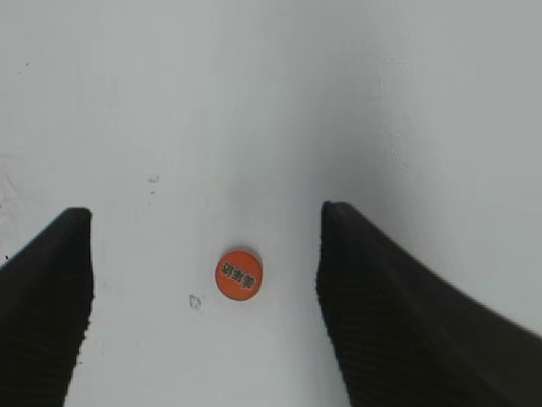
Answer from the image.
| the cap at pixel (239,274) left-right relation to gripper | right |
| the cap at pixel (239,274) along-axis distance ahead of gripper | 0.143 metres |
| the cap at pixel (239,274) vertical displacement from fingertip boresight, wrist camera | 0.127 metres down |
